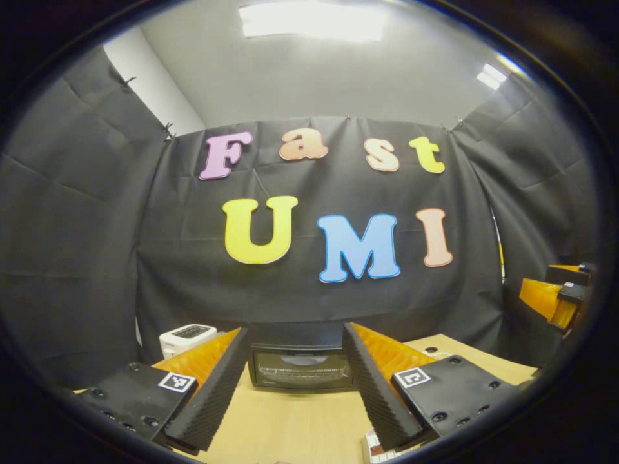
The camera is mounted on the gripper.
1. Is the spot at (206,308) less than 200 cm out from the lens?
Yes.
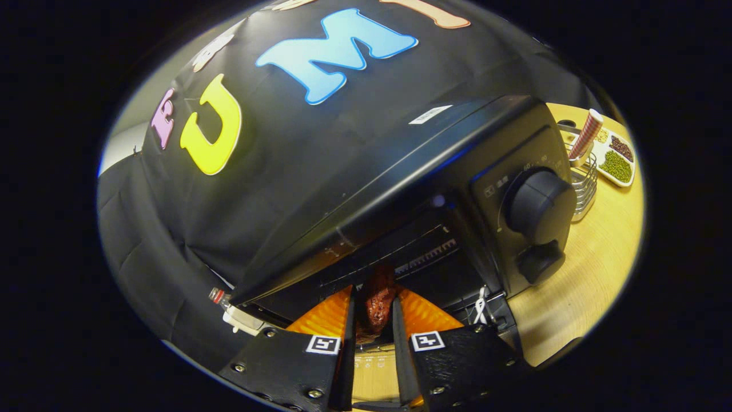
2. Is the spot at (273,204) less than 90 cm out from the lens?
Yes.
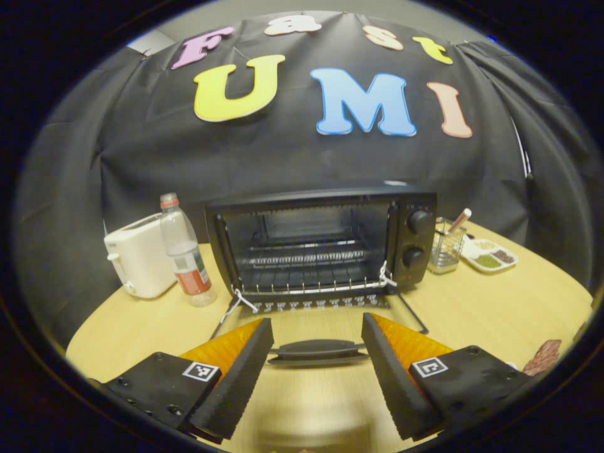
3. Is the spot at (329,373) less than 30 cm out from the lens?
Yes.
